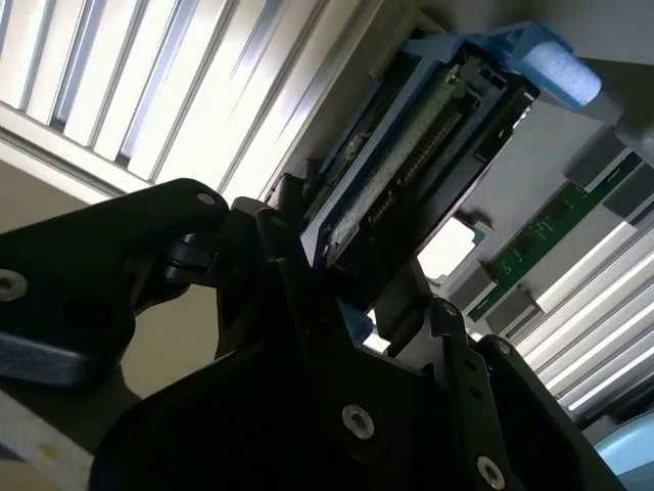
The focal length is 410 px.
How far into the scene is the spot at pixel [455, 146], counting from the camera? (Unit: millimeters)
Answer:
94 millimeters.
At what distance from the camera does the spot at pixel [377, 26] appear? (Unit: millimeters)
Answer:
The spot at pixel [377, 26] sits about 210 millimeters away.
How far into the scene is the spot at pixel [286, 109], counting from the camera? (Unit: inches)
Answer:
Around 9.4 inches.
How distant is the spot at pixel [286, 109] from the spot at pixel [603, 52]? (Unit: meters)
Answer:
I get 0.174 meters.
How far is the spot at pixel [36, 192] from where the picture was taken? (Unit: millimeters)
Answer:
274 millimeters.
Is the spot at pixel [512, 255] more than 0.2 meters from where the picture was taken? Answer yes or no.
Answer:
Yes
